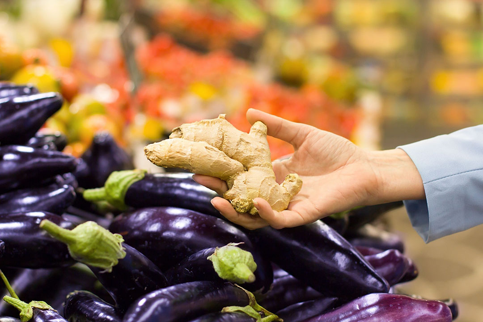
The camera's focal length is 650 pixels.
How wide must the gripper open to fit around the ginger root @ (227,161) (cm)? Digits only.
7.0
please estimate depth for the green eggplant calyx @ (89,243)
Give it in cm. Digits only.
47.6
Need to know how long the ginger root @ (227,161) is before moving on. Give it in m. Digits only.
0.132
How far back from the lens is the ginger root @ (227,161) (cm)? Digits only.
53.9
